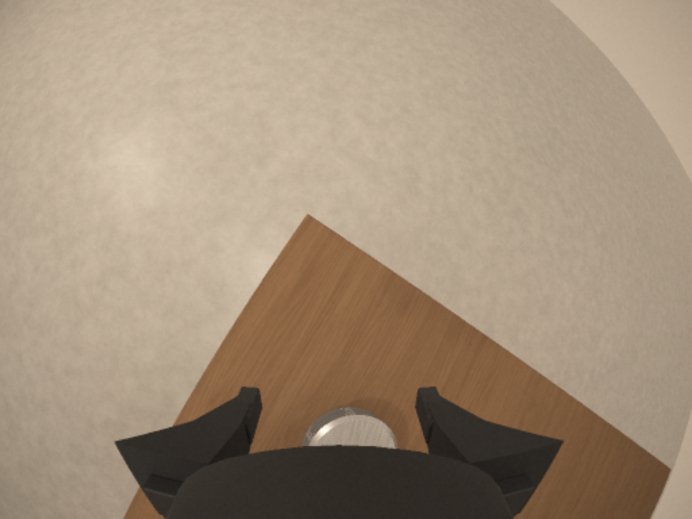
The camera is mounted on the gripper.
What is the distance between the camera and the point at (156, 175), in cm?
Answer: ~107.6 centimetres.
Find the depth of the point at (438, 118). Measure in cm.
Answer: ~145.5 centimetres.
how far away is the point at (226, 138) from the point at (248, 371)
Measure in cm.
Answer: ~114.5 centimetres.
